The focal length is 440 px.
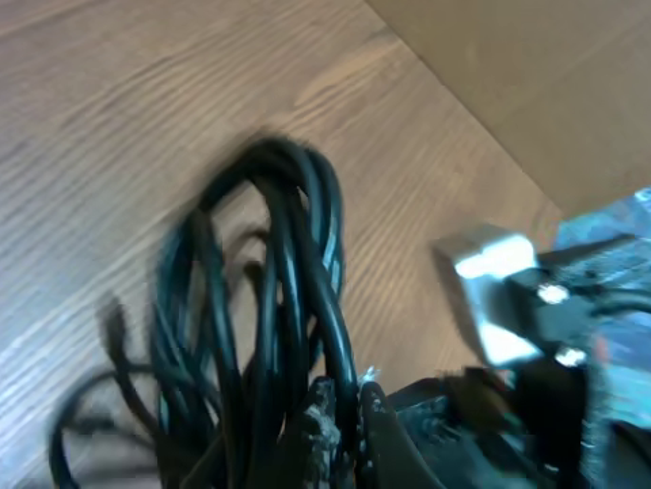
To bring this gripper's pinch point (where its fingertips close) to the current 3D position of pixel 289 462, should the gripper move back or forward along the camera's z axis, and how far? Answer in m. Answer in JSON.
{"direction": "back", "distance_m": 0.034}

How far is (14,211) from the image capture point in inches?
14.44

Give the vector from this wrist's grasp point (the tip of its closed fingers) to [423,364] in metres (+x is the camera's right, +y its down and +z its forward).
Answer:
(0.107, 0.103, 0.400)

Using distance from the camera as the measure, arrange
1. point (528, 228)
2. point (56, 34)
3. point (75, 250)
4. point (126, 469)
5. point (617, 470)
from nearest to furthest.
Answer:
1. point (617, 470)
2. point (126, 469)
3. point (75, 250)
4. point (56, 34)
5. point (528, 228)

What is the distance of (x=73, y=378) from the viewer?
0.347m

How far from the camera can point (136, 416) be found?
35.6cm

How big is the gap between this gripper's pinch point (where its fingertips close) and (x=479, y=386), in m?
0.106

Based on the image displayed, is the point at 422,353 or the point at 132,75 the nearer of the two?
the point at 132,75

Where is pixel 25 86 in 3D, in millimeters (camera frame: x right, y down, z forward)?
(-264, -139, 403)

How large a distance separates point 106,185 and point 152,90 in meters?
0.118

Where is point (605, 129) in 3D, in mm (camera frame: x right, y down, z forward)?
(401, -164, 602)

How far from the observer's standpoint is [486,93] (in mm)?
664

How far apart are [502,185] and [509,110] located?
0.115 m

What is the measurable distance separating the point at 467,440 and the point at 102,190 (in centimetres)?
37.4

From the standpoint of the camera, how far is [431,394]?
171mm

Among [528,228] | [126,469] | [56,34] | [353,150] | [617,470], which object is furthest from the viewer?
[528,228]

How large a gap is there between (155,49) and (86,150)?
14.3cm

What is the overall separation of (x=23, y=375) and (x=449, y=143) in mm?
568

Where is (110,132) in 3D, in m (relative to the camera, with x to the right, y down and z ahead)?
(-0.200, -0.105, 0.424)

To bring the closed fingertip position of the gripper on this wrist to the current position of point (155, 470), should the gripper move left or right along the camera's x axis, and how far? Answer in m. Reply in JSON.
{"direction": "left", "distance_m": 0.137}

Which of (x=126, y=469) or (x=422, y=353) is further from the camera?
(x=422, y=353)

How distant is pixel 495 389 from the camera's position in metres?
0.176

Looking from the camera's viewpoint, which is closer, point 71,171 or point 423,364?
point 71,171

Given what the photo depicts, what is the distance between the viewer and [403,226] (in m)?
0.551

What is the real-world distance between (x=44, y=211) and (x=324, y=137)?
30.2 cm

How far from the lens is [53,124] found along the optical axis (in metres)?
0.403

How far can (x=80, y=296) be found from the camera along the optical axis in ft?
1.207
